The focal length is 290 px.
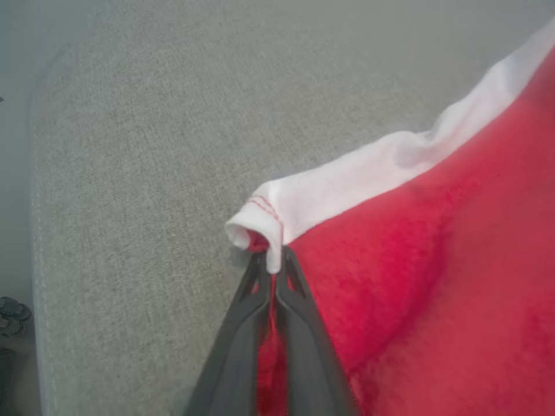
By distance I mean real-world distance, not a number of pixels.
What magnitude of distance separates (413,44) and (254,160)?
5.35 inches

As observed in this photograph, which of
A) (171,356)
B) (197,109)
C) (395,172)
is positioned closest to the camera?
(171,356)

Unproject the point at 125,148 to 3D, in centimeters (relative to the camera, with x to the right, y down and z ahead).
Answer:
(-8.4, -3.3, 15.7)

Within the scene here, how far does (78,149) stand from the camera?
162 millimetres

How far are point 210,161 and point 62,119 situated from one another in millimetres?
111

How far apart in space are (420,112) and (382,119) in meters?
0.020

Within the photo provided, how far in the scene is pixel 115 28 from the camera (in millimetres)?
234

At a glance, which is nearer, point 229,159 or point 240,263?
point 240,263

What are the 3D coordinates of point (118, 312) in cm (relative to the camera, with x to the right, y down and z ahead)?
(-6.5, 4.3, 11.1)

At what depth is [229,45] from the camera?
0.647ft

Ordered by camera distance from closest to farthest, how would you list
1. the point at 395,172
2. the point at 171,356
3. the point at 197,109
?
the point at 171,356
the point at 395,172
the point at 197,109

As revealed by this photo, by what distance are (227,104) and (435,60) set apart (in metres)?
0.126

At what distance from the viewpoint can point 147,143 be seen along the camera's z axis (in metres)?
0.156

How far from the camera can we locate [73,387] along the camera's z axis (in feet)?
0.321

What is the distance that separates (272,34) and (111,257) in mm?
173

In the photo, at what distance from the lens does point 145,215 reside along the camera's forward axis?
0.133m

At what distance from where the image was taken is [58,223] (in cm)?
13.7

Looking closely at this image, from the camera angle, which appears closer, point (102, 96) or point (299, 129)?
point (299, 129)

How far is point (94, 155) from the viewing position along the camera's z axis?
15.8cm

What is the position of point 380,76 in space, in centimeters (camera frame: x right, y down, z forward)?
(5.8, -7.4, 16.8)

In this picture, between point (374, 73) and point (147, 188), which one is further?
point (374, 73)

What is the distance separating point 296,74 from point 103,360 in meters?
0.172

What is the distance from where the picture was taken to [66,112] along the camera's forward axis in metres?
0.180
